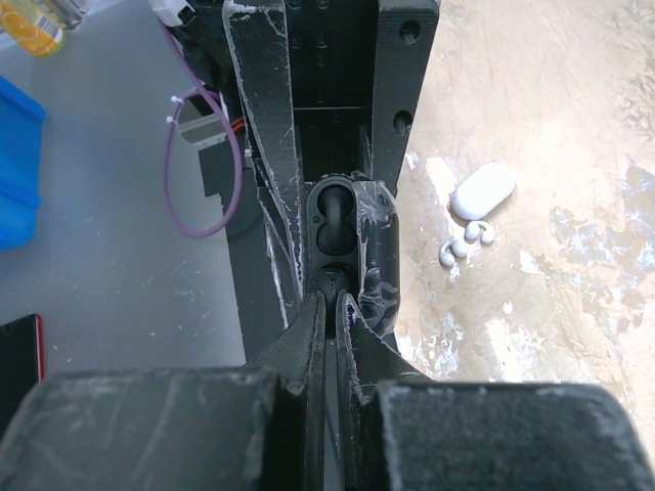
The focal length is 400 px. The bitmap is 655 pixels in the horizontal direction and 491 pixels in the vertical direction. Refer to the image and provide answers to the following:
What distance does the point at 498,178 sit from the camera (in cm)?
38.5

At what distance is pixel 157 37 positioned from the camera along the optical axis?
1.844 feet

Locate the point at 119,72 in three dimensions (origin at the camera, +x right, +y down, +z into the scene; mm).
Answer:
(-304, -252, 559)

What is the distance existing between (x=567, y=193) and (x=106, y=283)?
507 mm

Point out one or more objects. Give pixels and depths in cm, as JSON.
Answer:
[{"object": "black case", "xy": [334, 220], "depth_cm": 16.1}, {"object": "smooth white case", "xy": [483, 190], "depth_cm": 38.4}]

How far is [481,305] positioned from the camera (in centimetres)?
37.8

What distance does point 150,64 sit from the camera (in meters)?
0.549

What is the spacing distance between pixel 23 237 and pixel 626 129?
687mm

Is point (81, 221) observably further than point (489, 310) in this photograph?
Yes

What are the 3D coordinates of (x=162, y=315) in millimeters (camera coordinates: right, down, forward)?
(-189, 70, 437)

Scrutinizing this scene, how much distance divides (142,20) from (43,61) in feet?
0.552

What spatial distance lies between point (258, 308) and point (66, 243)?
274 millimetres

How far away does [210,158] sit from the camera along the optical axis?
1.576 feet

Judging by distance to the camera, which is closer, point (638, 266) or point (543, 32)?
point (638, 266)

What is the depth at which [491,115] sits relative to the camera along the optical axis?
43.1 cm

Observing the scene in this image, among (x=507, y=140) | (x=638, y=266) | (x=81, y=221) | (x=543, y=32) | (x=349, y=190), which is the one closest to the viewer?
(x=349, y=190)

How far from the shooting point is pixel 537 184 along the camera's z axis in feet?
1.310

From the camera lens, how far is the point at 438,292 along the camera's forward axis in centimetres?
39.0
